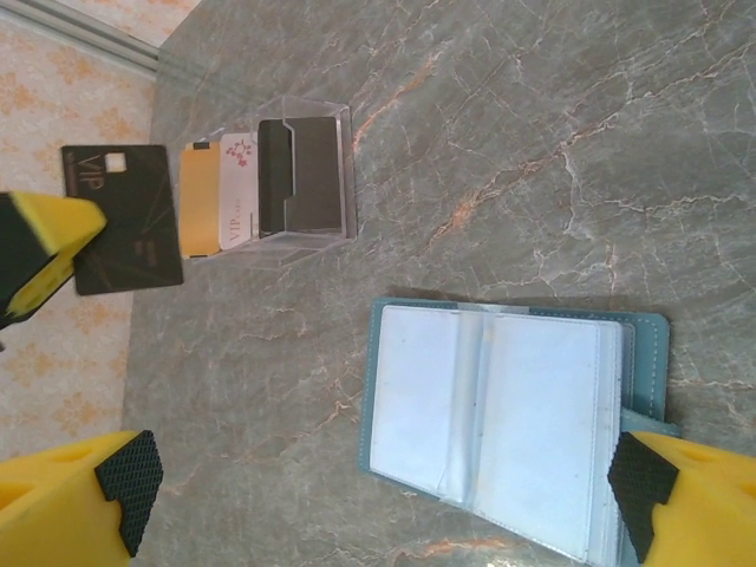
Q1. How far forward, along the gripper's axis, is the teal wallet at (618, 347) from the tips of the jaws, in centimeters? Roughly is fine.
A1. 8

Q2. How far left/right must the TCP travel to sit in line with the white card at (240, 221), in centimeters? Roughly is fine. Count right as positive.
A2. -10

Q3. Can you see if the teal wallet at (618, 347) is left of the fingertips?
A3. no

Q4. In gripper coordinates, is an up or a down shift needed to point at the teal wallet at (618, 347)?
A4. down

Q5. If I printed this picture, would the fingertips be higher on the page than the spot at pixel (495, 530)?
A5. yes

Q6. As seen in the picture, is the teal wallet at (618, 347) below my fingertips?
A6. no

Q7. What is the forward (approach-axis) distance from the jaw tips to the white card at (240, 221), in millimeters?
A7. 247

